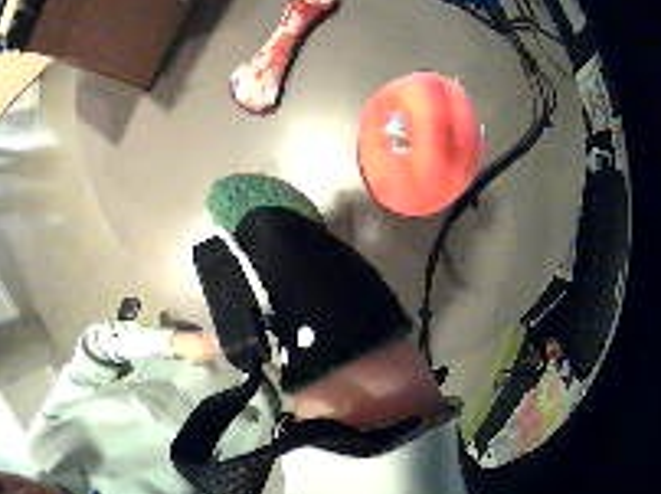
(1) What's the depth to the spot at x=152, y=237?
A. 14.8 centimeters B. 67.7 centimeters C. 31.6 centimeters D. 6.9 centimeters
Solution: C.
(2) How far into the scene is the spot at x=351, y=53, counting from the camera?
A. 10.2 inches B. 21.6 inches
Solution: A.
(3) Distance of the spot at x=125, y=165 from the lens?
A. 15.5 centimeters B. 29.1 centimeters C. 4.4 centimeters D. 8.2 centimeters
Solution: B.
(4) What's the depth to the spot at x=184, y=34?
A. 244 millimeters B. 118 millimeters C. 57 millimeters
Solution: A.
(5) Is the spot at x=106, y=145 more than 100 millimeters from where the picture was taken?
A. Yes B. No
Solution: A.
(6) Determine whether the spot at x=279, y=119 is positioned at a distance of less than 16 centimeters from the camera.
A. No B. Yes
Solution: A.
